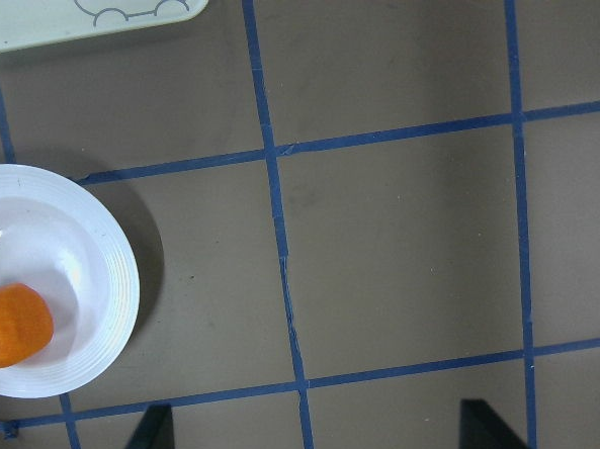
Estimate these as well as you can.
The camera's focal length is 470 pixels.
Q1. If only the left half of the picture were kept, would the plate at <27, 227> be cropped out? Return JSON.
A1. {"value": "no"}

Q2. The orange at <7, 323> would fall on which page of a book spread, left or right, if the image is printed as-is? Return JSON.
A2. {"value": "left"}

